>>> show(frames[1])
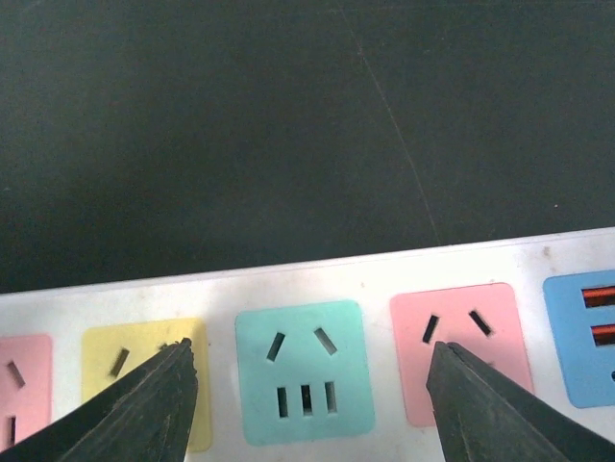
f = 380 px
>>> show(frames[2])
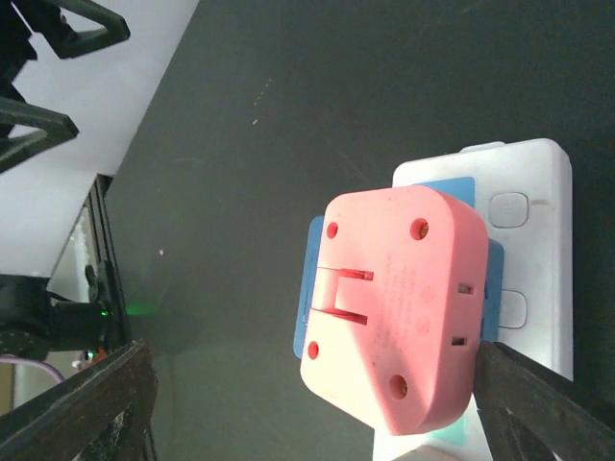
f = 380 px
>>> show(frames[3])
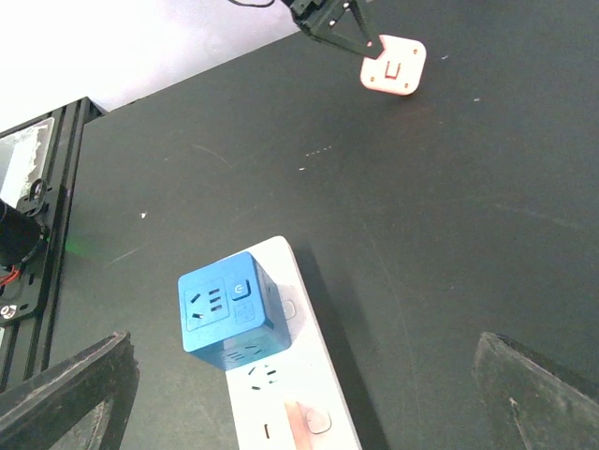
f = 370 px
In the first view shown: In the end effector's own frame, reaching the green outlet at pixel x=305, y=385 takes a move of 0.2 cm to the left, 0.7 cm down and 0.1 cm back.
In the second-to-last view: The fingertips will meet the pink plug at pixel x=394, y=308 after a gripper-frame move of 2.1 cm to the right, 1.0 cm up and 1.0 cm forward.
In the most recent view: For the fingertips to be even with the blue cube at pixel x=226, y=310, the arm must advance 12.3 cm.
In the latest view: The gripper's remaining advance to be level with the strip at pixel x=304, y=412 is 9.9 cm.
